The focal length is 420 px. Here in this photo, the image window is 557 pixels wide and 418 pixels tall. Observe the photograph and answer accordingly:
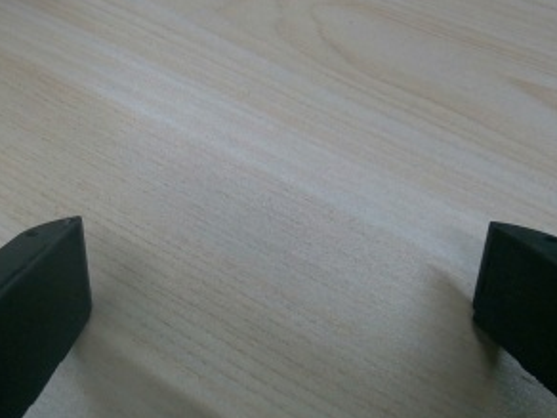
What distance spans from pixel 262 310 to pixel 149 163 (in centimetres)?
5.2

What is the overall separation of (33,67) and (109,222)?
64 mm

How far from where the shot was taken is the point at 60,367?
89 mm

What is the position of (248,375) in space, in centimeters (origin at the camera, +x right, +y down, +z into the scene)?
(-0.7, 3.7, 9.2)

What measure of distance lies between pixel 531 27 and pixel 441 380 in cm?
12.7

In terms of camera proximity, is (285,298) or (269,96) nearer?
(285,298)

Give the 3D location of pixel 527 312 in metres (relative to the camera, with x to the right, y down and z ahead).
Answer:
(0.044, 0.018, 0.077)

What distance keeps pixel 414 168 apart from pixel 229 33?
76 mm

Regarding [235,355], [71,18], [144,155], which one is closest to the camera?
[235,355]

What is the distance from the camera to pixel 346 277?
0.104 metres

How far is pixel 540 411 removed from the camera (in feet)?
0.310

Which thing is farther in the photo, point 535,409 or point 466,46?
point 466,46

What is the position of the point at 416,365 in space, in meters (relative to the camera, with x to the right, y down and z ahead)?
(0.031, 0.035, 0.096)

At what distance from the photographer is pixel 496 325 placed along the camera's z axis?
3.45 inches

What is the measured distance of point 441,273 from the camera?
10.7cm

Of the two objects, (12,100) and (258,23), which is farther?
(258,23)

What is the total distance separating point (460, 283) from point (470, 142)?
4.5cm

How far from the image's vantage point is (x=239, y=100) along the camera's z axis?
127 mm

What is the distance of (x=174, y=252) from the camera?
0.339 ft

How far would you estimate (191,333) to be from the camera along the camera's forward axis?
95 mm

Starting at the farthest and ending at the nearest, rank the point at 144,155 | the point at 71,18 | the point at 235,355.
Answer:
the point at 71,18 > the point at 144,155 > the point at 235,355

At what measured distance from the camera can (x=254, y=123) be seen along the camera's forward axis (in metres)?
0.124

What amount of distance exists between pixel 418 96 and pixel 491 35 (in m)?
0.041
